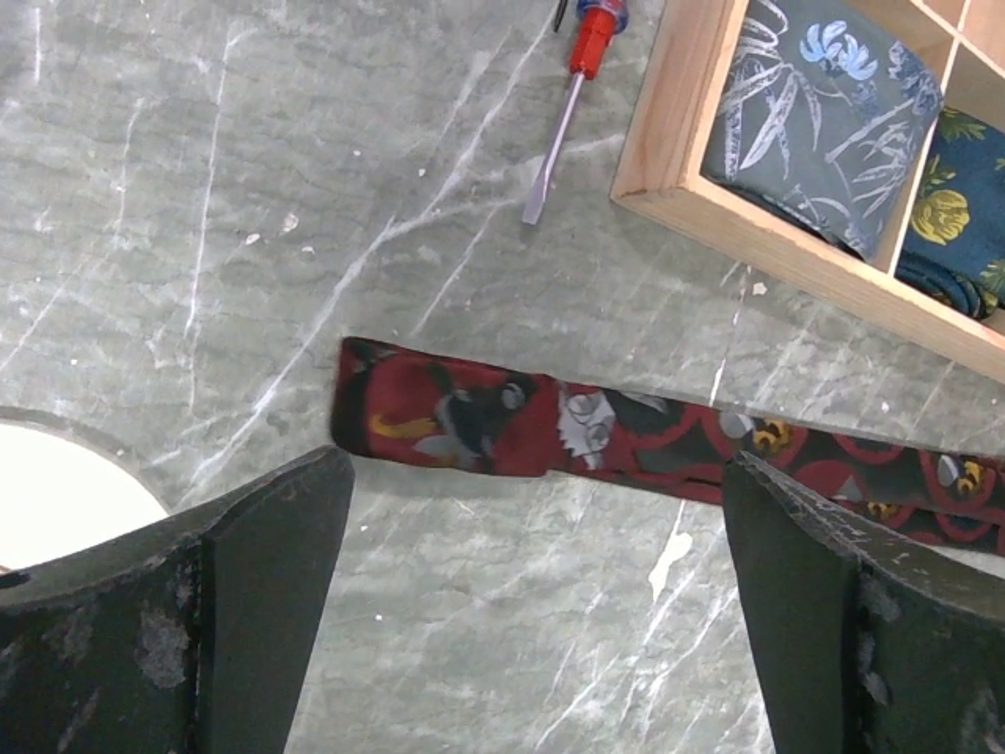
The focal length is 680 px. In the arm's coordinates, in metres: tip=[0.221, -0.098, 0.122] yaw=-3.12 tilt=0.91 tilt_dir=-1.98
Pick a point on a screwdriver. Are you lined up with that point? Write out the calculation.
Screwdriver: at (592, 40)
Going straight down, the gripper lands at: (402, 405)
Gap right in the picture ≈ 0.068 m
Gap up in the picture ≈ 0.135 m
Picture right, in the arm's axes = (cos(yaw), sin(yaw)) = (cos(-3.12), sin(-3.12)) = (-1.000, -0.022)
Picture up, in the arm's axes = (-sin(yaw), cos(yaw)) = (0.022, -1.000)
Move = gap right * picture right + gap up * picture up = 0.068 * (-1.000, -0.022) + 0.135 * (0.022, -1.000) = (-0.065, -0.136) m
Goal = tip + move = (0.221, -0.098) + (-0.065, -0.136) = (0.156, -0.234) m
Distance to move = sqrt((-0.065)^2 + (-0.136)^2) = 0.151 m
Lined up (within 0.02 m)? 0.151 >= 0.02, so no
